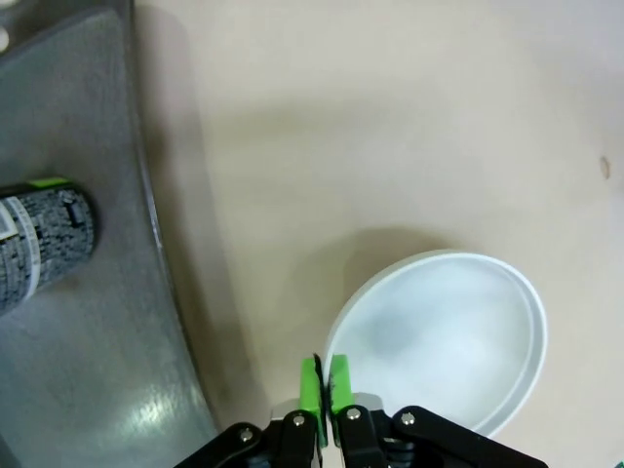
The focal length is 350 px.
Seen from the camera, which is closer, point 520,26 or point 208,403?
point 520,26

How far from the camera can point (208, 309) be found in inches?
7.12

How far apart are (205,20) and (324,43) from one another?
6.1cm

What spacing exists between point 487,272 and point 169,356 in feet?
0.562

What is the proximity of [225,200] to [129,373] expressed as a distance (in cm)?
12.4

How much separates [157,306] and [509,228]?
0.643ft

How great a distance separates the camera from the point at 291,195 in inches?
6.62

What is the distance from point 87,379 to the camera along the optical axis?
18.7cm

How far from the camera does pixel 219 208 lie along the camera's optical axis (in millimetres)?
169

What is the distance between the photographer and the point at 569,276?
0.182 meters

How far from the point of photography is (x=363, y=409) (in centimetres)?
9.5

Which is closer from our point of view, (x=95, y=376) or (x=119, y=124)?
(x=119, y=124)

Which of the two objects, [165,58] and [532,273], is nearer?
[165,58]

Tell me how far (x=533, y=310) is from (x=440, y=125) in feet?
0.323

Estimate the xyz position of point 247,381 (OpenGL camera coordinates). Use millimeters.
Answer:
(-37, -82, -192)

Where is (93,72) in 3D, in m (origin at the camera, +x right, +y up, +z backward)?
(-0.115, 0.088, -0.147)

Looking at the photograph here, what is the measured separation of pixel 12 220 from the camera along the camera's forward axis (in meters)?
0.097

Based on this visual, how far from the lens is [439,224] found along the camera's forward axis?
0.173 m

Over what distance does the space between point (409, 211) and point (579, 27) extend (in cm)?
17.0

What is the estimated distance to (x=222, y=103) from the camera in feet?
0.516

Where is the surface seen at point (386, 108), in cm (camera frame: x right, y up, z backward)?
(3.6, 6.3, -15.9)
